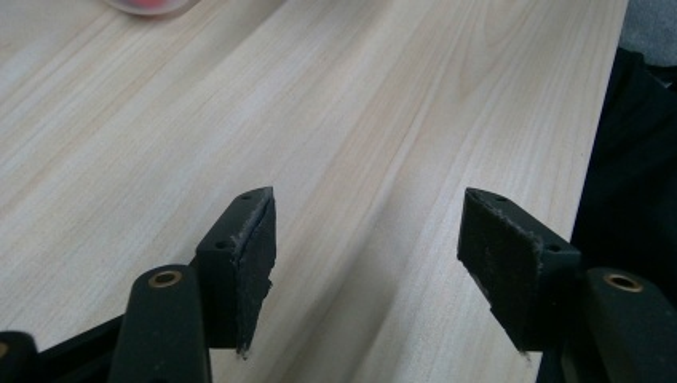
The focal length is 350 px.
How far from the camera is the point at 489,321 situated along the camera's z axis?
0.132 meters

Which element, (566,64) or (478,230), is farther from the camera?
(566,64)

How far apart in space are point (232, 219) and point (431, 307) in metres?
0.086

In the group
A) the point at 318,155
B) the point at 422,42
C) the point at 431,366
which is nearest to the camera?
the point at 431,366

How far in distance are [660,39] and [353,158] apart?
5.257 feet

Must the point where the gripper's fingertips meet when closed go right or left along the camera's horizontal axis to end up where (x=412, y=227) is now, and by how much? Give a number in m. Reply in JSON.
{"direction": "right", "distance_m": 0.020}

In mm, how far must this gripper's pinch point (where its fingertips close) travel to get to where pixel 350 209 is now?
26

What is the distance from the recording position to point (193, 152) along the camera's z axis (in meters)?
0.136

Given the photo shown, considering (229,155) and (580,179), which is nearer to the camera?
(229,155)

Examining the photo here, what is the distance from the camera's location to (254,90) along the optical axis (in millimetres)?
151

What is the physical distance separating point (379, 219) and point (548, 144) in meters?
0.096

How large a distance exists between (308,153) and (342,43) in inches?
2.47

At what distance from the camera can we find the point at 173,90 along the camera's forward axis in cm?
14.4

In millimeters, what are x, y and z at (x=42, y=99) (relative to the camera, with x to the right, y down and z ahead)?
(-115, -36, 133)

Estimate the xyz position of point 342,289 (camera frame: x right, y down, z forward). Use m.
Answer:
(0.001, 0.036, 0.128)

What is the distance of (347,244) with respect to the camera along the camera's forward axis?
13.4cm

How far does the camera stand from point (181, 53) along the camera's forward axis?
151mm

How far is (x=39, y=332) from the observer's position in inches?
4.23

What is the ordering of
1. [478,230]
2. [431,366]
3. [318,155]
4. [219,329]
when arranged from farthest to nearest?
1. [318,155]
2. [431,366]
3. [478,230]
4. [219,329]

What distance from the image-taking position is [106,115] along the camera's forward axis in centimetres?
13.6

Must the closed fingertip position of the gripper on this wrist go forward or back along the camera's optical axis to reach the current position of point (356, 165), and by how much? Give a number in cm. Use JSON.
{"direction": "forward", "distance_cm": 3.3}

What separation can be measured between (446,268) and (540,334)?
0.217 feet

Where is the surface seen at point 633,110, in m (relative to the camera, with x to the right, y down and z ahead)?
(0.236, -0.065, 0.275)

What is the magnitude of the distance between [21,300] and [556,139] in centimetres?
22.4

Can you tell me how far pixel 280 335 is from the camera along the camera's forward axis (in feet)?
0.389

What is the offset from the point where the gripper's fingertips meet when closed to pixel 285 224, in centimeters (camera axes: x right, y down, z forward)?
(-3.0, 0.5, 1.9)

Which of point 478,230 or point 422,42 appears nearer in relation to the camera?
point 478,230
